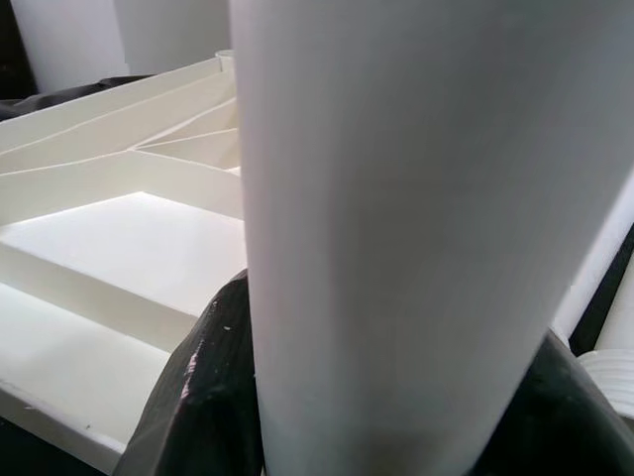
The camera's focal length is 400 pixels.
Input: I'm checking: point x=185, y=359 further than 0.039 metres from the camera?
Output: Yep.
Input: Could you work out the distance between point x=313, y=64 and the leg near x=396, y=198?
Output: The distance from point x=313, y=64 to the leg near x=396, y=198 is 0.018 metres.
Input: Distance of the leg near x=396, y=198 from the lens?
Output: The range from the camera to the leg near x=396, y=198 is 0.048 metres.
